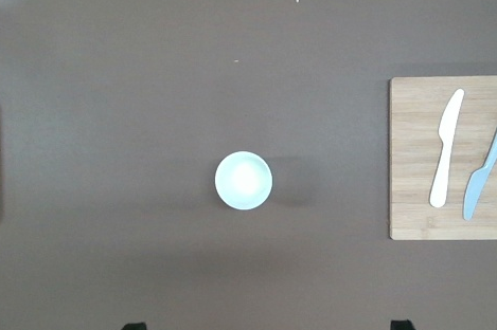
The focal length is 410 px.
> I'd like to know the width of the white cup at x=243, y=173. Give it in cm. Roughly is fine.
approx. 7 centimeters
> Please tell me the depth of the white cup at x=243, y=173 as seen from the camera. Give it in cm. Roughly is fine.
approx. 54 centimeters
